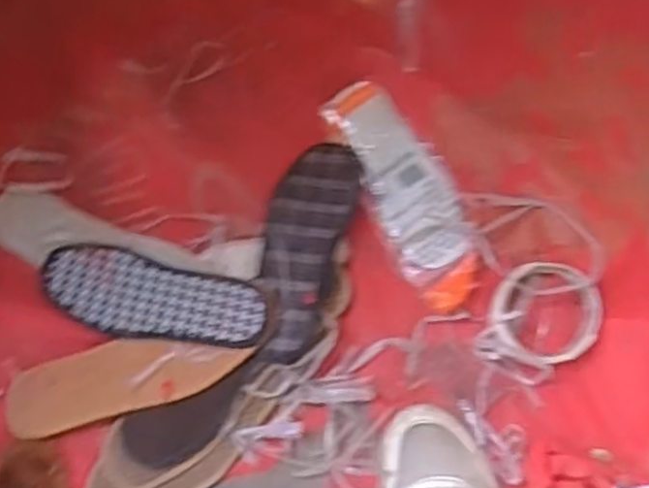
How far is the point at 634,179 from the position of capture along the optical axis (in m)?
0.690

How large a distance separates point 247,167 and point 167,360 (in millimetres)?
190

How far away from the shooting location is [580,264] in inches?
25.78

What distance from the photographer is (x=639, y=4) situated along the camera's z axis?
734 millimetres

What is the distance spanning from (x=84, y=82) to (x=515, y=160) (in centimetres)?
41.3

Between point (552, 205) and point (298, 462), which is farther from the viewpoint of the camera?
point (552, 205)

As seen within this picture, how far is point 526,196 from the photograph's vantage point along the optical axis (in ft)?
2.223

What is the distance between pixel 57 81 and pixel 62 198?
12.1 cm

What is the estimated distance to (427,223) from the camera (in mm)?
665

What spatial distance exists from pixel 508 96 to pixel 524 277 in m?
0.174

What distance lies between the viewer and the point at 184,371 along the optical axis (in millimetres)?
613

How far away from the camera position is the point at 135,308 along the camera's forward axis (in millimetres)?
631

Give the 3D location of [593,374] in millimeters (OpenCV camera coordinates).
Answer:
(230, 112, 639)

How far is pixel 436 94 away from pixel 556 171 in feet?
0.429

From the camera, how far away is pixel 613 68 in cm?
71.5

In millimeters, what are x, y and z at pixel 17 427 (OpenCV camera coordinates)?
(-257, 154, 614)

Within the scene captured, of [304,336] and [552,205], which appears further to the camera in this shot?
[552,205]

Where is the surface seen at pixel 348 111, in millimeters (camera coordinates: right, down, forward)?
(22, -122, 687)

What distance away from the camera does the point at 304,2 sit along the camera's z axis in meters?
0.725

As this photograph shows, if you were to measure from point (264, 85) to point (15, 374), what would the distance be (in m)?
0.339

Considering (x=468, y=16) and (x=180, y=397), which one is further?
(x=468, y=16)
